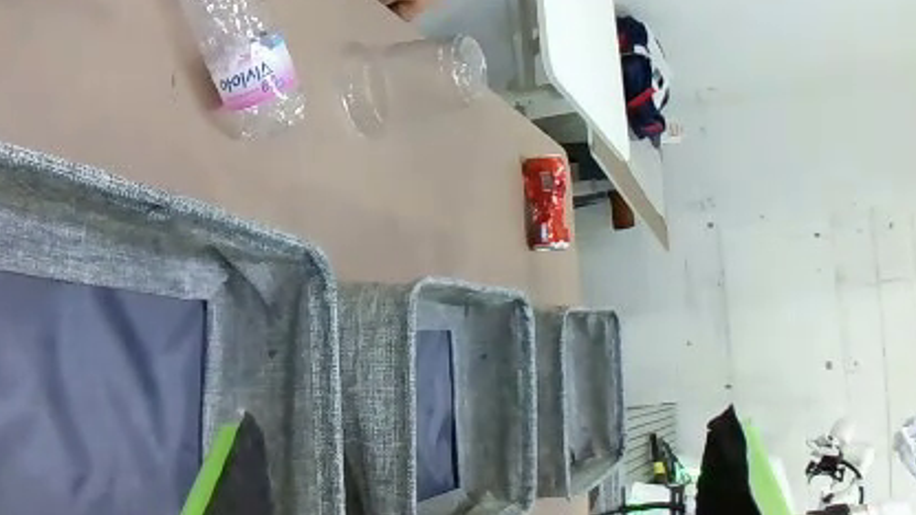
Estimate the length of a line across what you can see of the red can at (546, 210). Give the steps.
True span ≈ 12.5 cm
Edges: (546, 157), (546, 249)
Span in pixels = 249 - 157 = 92 px
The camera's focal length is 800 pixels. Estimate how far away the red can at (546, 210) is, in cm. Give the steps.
Distance = focal length × true span / span in pixels = 800 × 12.5 / 92 = 108.7 cm
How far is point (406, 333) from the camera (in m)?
0.529
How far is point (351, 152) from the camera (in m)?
0.672
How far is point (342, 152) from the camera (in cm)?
65.7
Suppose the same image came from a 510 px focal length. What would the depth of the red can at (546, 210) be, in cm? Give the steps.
Distance = focal length × true span / span in pixels = 510 × 12.5 / 92 = 69.3 cm
